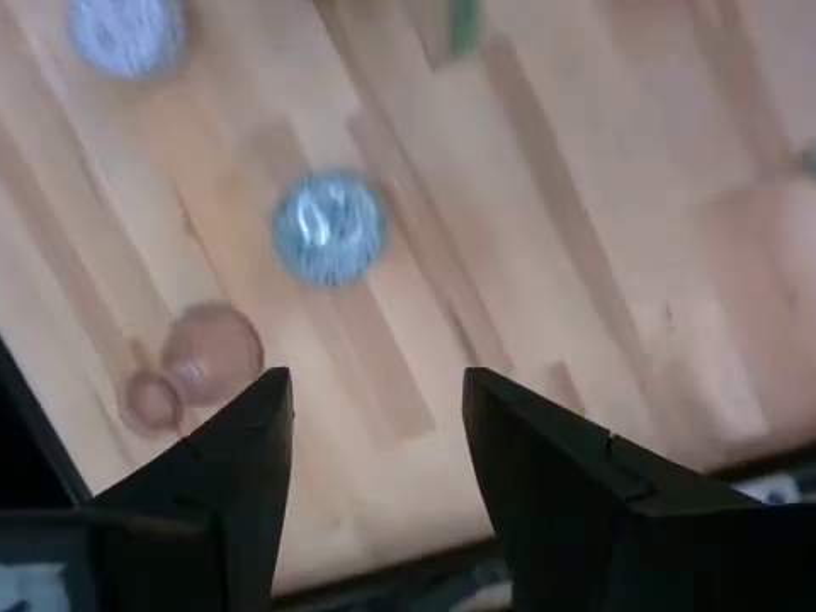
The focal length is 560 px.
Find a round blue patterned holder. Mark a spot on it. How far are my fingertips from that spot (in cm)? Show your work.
Where the fingertips would meet: pixel (391, 398), depth ≈ 10.9 cm
Round blue patterned holder: pixel (330, 221), depth ≈ 29.7 cm
Forward = object depth − fingertip depth = 29.7 − 10.9 = 18.8 cm
Right of the fingertips ≈ -1.4 cm
Down from the fingertips ≈ -6.3 cm
Distance = √(forward² + right² + down²) = √(18.8² + (-1.4)² + (-6.3)²) = 19.9 cm
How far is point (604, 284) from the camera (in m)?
0.314
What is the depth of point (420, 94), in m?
0.310
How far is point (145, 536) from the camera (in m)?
0.040
